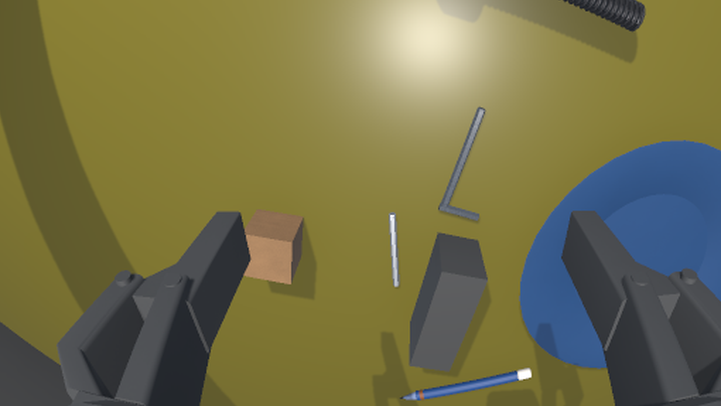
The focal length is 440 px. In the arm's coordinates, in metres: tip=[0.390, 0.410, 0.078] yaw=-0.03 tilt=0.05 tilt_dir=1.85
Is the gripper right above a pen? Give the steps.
Pen: pixel (470, 385)
Going straight down, the gripper lands at: (409, 105)
Gap right in the image ≈ 0.057 m
Gap up in the image ≈ -0.251 m
Image right, in the arm's axes = (cos(yaw), sin(yaw)) = (cos(-0.03), sin(-0.03)) = (1.000, -0.030)
Image up, in the arm's axes = (-sin(yaw), cos(yaw)) = (0.030, 1.000)
Move = gap right × image right + gap up × image up = 0.057 × (1.000, -0.030) + (-0.251) × (0.030, 1.000) = (0.049, -0.253) m
New position = tip + move = (0.390, 0.410) + (0.049, -0.253) = (0.439, 0.157) m
Distance to move = √(0.049² + (-0.253)²) = 0.258 m
Lined up (within 0.02 m)? 0.258 ≥ 0.02, so no
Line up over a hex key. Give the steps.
Hex key: pixel (460, 167)
Going straight down, the gripper lands at: (409, 105)
Gap right in the image ≈ 0.033 m
Gap up in the image ≈ -0.040 m
Image right, in the arm's axes = (cos(yaw), sin(yaw)) = (cos(-0.03), sin(-0.03)) = (1.000, -0.030)
Image up, in the arm's axes = (-sin(yaw), cos(yaw)) = (0.030, 1.000)
Move = gap right × image right + gap up × image up = 0.033 × (1.000, -0.030) + (-0.040) × (0.030, 1.000) = (0.032, -0.041) m
New position = tip + move = (0.390, 0.410) + (0.032, -0.041) = (0.422, 0.369) m
Distance to move = √(0.032² + (-0.041)²) = 0.052 m
Lined up to begin with (within 0.02 m)? 0.052 ≥ 0.02, so no
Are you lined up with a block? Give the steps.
Block: pixel (446, 302)
Going straight down, the gripper lands at: (409, 105)
Gap right in the image ≈ 0.025 m
Gap up in the image ≈ -0.116 m
Image right, in the arm's axes = (cos(yaw), sin(yaw)) = (cos(-0.03), sin(-0.03)) = (1.000, -0.030)
Image up, in the arm's axes = (-sin(yaw), cos(yaw)) = (0.030, 1.000)
Move = gap right × image right + gap up × image up = 0.025 × (1.000, -0.030) + (-0.116) × (0.030, 1.000) = (0.022, -0.117) m
New position = tip + move = (0.390, 0.410) + (0.022, -0.117) = (0.412, 0.293) m
Distance to move = √(0.022² + (-0.117)²) = 0.119 m
Lined up (within 0.02 m)? 0.119 ≥ 0.02, so no
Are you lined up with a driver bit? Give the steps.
Driver bit: pixel (393, 248)
Going straight down, the gripper lands at: (409, 105)
Gap right in the image ≈ -0.010 m
Gap up in the image ≈ -0.102 m
Image right, in the arm's axes = (cos(yaw), sin(yaw)) = (cos(-0.03), sin(-0.03)) = (1.000, -0.030)
Image up, in the arm's axes = (-sin(yaw), cos(yaw)) = (0.030, 1.000)
Move = gap right × image right + gap up × image up = -0.010 × (1.000, -0.030) + (-0.102) × (0.030, 1.000) = (-0.013, -0.102) m
New position = tip + move = (0.390, 0.410) + (-0.013, -0.102) = (0.377, 0.308) m
Distance to move = √((-0.013)² + (-0.102)²) = 0.103 m
Lined up (within 0.02 m)? 0.103 ≥ 0.02, so no
